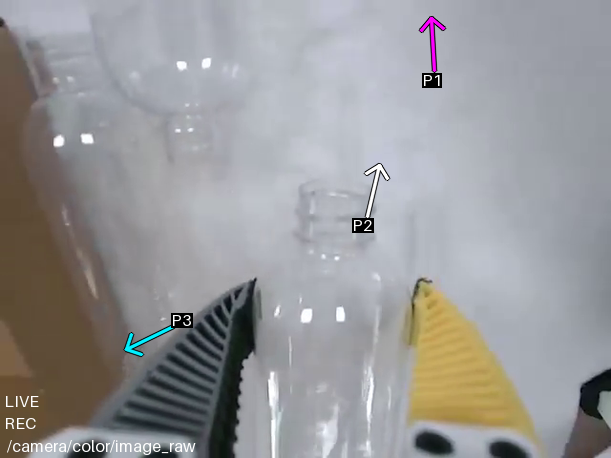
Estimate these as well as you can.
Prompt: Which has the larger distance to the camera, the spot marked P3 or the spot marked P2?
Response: The spot marked P3.

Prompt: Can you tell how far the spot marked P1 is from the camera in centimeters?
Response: Around 14.0 cm.

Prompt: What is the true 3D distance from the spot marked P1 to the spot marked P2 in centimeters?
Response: Around 5.0 cm.

